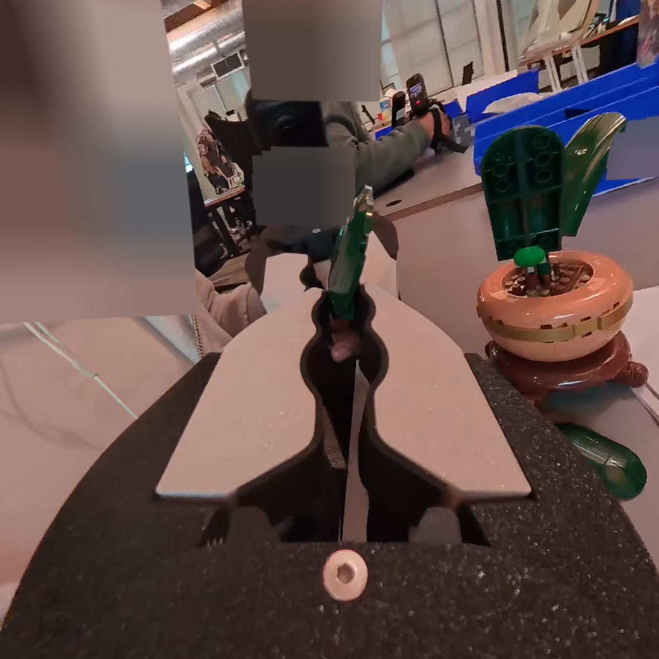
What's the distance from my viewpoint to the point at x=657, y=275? approximately 283 mm
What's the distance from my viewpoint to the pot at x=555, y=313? approximately 186 mm
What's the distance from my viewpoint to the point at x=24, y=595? approximately 54 mm
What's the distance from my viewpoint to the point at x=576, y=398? approximately 220 mm
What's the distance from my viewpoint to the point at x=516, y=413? approximately 77 mm
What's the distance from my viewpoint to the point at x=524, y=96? approximately 1176 mm
